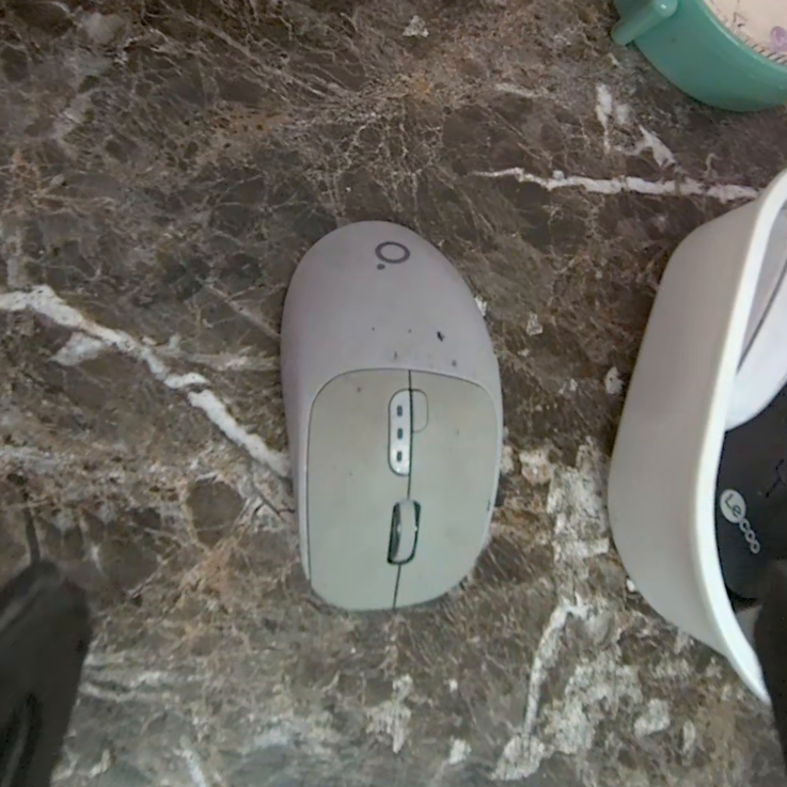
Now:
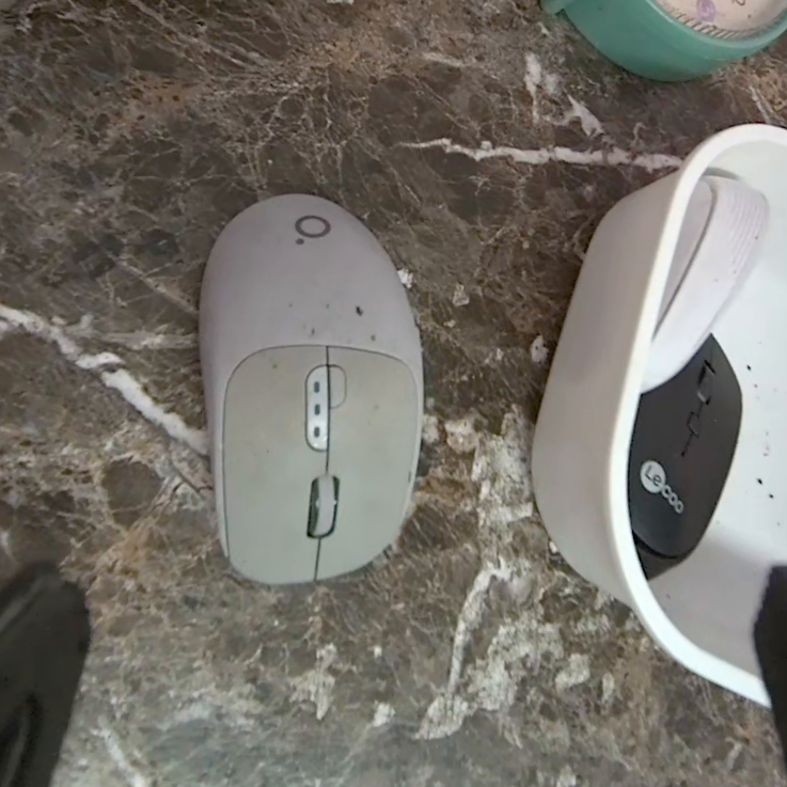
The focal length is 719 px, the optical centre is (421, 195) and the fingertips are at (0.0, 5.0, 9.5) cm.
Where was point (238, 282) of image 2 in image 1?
[321, 306]
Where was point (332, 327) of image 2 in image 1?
[414, 351]
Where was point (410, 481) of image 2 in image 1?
[488, 509]
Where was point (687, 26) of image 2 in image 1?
[762, 55]
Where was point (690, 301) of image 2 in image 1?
[773, 335]
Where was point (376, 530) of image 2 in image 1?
[454, 559]
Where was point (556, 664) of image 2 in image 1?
[635, 709]
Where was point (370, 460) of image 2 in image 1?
[450, 487]
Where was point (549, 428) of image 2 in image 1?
[625, 462]
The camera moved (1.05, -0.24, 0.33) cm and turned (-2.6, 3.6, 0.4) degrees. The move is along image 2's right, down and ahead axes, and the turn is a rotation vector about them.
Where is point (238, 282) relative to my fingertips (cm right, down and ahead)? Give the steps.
In image 1: (321, 306)
Lens distortion: small
Corrected for the turn = (321, 306) rotated by (2.6, -3.6, -0.4) degrees = (276, 275)
Disparity in x = 276 - 238 = 38 px
Pixels from centre = 276 - 421 = -145 px
Depth = (focal length * move right - pixels from centre * move ahead) / disparity = (719 * 1.05 - (-145) * 0.33) / 38 = (754.95 - (-47.85)) / 38 = 802.8 / 38 = 21.1 cm
Right of the camera ≈ -5.4 cm
Down from the camera ≈ 2.4 cm
From the fingertips = (right, down, depth) - fingertips = (-5.4, 2.4, 21.1) - (0.0, 5.0, 9.5) = (-5.4, -2.6, 11.6) cm
Between the fingers? no
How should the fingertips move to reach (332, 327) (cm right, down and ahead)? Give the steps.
In image 1: (414, 351)
Lens distortion: small
Corrected for the turn = (414, 351) rotated by (2.6, -3.6, -0.4) degrees = (370, 318)
Disparity in x = 370 - 332 = 38 px
Pixels from centre = 370 - 421 = -51 px
Depth = (focal length * move right - pixels from centre * move ahead) / disparity = (719 * 1.05 - (-51) * 0.33) / 38 = (754.95 - (-16.83)) / 38 = 771.78 / 38 = 20.3 cm
Right of the camera ≈ -2.5 cm
Down from the camera ≈ 3.5 cm
From the fingertips = (right, down, depth) - fingertips = (-2.5, 3.5, 20.3) - (0.0, 5.0, 9.5) = (-2.5, -1.5, 10.8) cm
Between the fingers? no
